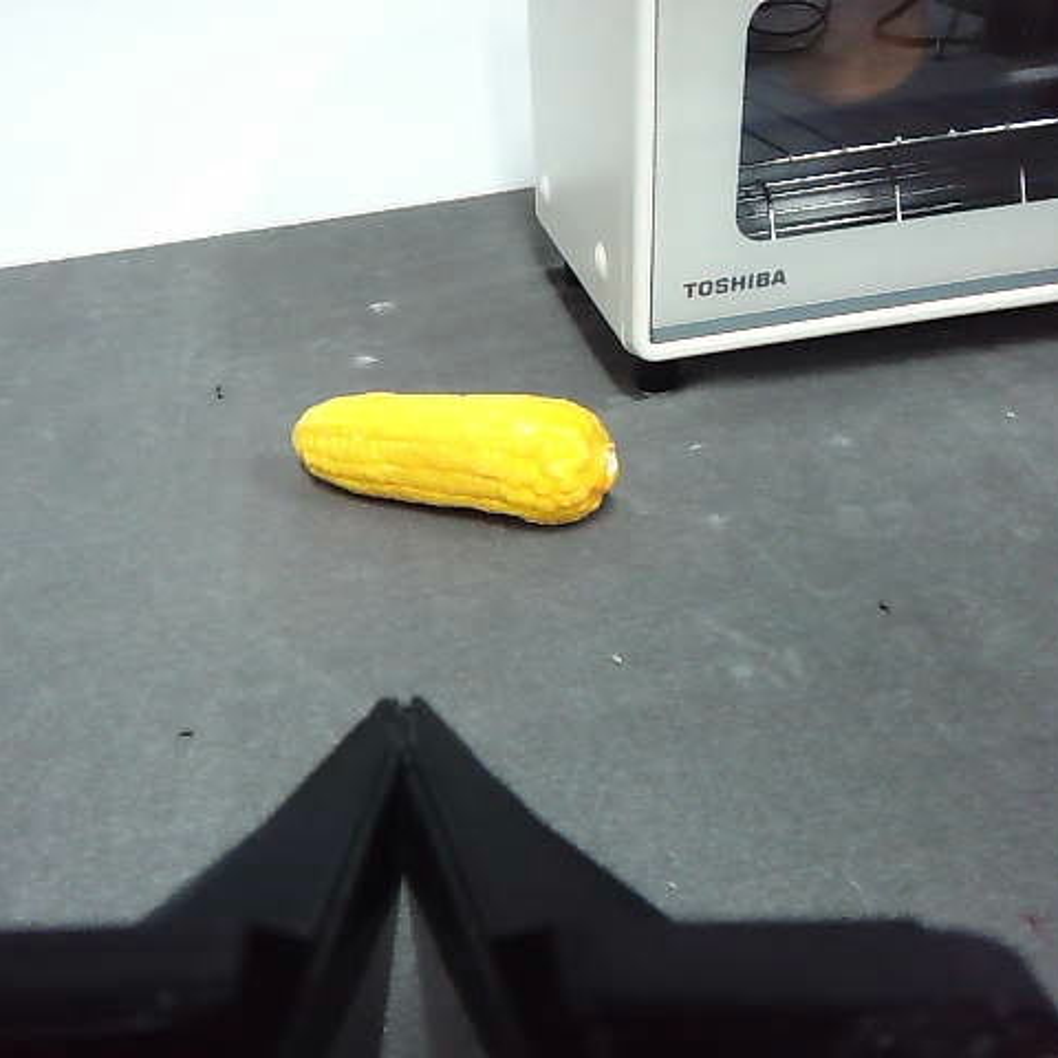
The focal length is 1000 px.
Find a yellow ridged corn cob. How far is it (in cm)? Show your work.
Position in the image: (503, 452)
Endpoints: (447, 505), (465, 394)
Size in pixels = √((465 − 447)² + (505 − 394)²) = 112 px
True size ≈ 4.2 cm
Depth = focal length × true size ÷ size in pixels = 1000 × 4.2 ÷ 112 = 37.5 cm
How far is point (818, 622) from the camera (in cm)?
30.6
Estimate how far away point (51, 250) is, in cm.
72.7
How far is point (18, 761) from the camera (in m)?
0.30
